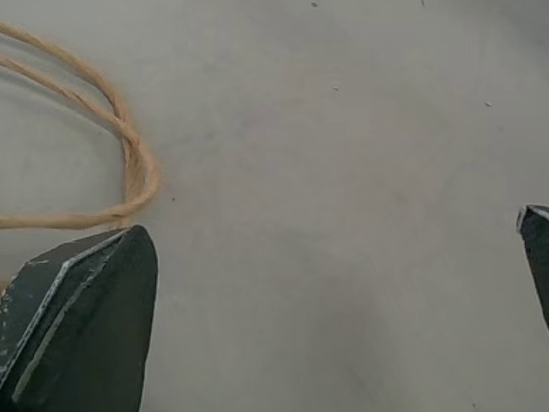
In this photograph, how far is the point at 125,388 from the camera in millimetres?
80

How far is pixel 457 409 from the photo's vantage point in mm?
125

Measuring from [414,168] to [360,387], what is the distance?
74mm

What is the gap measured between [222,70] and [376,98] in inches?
2.05

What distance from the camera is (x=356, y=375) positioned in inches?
4.97

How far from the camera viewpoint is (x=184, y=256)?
0.438 feet

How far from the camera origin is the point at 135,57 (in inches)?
6.62

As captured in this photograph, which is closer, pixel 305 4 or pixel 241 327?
pixel 241 327

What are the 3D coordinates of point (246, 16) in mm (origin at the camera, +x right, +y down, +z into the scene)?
(-10, -66, 195)

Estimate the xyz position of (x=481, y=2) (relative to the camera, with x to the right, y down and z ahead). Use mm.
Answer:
(91, -90, 245)

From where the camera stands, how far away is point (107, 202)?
136 millimetres

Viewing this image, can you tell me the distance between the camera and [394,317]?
0.137 metres

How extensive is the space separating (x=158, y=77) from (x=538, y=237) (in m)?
0.116

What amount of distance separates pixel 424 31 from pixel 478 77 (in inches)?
1.11

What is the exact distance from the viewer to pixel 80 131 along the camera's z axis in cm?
14.7

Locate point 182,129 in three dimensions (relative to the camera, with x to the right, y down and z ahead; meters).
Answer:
(-0.026, -0.021, 0.157)

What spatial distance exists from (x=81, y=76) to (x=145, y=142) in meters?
0.029

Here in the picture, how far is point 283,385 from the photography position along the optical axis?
0.398 feet

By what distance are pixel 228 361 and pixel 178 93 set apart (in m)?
0.082
